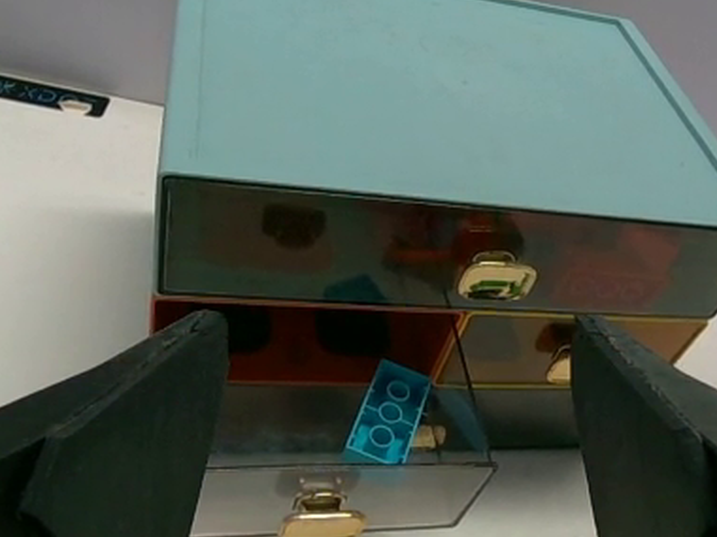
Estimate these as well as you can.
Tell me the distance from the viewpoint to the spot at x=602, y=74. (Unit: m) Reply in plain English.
0.474 metres.

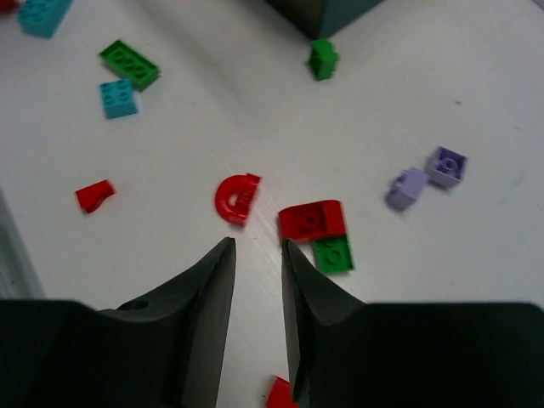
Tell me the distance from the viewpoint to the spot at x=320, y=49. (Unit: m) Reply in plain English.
0.369 metres.

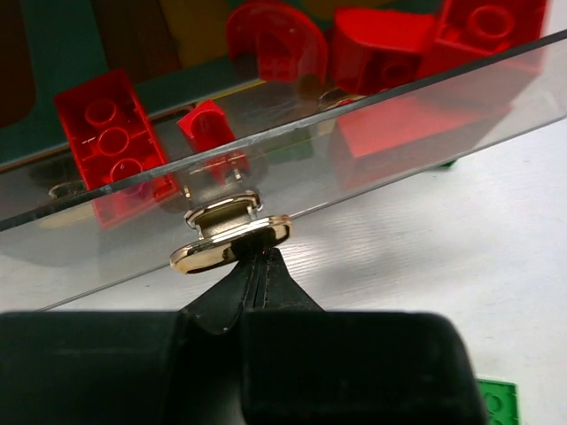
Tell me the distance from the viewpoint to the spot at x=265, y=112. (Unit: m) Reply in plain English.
0.173 metres.

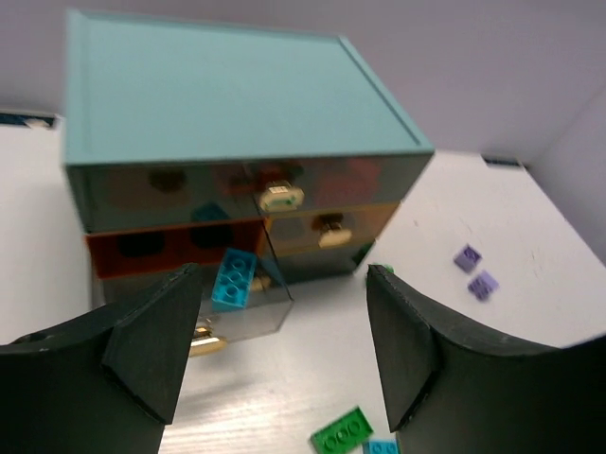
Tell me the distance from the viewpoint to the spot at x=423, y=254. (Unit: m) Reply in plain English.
0.612 metres.

